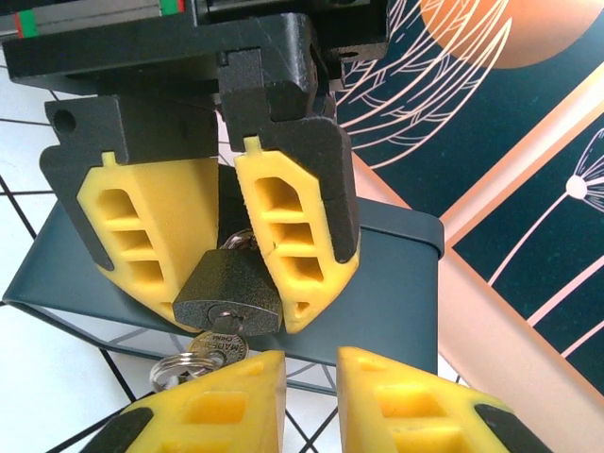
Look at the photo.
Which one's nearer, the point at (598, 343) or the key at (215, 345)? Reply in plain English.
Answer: Of the point at (598, 343) and the key at (215, 345), the one in front from the camera's view is the key at (215, 345).
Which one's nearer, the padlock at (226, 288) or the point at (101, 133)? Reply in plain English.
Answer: Of the padlock at (226, 288) and the point at (101, 133), the one in front from the camera's view is the point at (101, 133).
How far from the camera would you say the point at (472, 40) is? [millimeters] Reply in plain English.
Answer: The depth of the point at (472, 40) is 507 millimeters.
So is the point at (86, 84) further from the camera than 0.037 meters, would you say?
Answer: Yes.
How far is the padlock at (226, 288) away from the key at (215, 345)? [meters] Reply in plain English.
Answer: Going straight from the padlock at (226, 288) to the key at (215, 345) covers 0.016 meters.
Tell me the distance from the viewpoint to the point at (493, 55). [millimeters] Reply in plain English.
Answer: The point at (493, 55) sits 497 millimeters from the camera.
